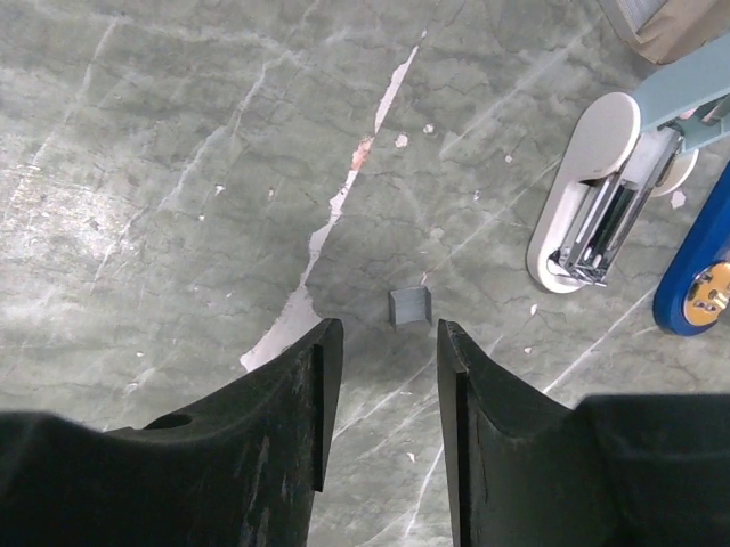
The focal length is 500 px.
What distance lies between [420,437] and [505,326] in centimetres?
5.4

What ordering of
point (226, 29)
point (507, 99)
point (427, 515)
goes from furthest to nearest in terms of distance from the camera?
point (427, 515), point (507, 99), point (226, 29)

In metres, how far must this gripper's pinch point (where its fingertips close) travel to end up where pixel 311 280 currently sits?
0.029

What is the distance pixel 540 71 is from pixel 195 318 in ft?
0.414

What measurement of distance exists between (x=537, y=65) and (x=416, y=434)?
5.38 inches

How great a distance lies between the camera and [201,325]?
0.151m

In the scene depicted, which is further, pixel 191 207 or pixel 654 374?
pixel 654 374

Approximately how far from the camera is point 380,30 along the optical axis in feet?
0.426

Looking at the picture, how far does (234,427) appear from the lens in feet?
0.241

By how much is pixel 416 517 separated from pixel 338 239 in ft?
0.431

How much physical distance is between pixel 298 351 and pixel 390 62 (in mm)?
81

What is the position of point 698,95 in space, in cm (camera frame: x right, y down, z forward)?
(8.4, -4.5, 11.6)

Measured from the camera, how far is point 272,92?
0.428 feet

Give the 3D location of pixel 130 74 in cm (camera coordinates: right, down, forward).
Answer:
(-5.5, -4.7, 12.2)

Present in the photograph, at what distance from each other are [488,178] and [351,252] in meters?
0.049

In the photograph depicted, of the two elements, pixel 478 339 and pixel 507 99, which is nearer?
pixel 507 99

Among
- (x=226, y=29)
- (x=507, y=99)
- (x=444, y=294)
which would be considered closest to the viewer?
(x=226, y=29)

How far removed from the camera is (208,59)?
0.407 feet

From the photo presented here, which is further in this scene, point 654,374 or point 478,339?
point 654,374

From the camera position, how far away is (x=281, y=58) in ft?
0.418

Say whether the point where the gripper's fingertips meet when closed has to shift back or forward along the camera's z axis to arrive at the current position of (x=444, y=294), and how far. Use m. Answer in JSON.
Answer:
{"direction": "forward", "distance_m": 0.018}

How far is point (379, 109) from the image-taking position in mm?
138

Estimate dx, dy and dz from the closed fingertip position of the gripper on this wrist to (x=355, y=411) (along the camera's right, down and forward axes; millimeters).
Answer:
(-11, 32, 29)

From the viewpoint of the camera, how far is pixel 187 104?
0.127 metres

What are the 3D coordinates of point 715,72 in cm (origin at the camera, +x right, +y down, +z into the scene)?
(8.5, -4.9, 11.2)

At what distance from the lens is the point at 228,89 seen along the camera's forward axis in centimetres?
12.8

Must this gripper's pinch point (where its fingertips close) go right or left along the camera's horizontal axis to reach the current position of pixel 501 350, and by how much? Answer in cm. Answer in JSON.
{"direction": "right", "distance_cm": 4.4}
